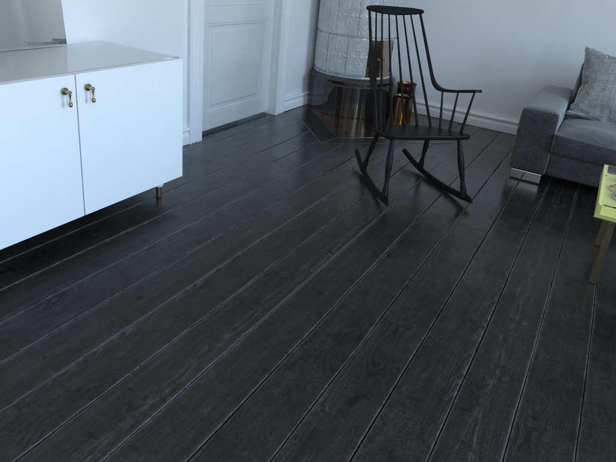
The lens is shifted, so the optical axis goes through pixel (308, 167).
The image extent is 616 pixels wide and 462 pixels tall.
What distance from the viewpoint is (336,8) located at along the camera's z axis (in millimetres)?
4326

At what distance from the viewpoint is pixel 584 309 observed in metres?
2.16

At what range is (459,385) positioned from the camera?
169cm

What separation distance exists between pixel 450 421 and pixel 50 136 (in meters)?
1.72

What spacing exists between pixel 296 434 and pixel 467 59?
3.80 metres

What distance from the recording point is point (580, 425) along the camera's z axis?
1.58 meters

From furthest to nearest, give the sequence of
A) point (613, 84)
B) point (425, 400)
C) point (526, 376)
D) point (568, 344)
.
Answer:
point (613, 84) → point (568, 344) → point (526, 376) → point (425, 400)

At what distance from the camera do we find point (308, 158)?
139 inches

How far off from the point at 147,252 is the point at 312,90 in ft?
9.07

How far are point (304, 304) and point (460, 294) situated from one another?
2.16ft

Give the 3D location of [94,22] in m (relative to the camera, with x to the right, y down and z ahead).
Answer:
(-1.10, -0.75, 2.72)

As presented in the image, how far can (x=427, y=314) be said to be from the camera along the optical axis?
2.03 m

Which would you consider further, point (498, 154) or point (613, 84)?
point (498, 154)

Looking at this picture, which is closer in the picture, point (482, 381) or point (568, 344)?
point (482, 381)

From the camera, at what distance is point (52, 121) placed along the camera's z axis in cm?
202

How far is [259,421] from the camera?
1.49 metres

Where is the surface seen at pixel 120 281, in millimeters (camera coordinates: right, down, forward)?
(-729, 442, 2053)

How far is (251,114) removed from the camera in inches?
168

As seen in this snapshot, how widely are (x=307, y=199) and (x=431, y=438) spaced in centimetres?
158

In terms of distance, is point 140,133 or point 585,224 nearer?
point 140,133

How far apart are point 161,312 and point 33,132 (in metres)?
0.82

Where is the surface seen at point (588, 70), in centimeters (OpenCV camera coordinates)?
(193, -67, 364)

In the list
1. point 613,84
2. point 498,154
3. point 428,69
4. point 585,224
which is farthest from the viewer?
point 428,69
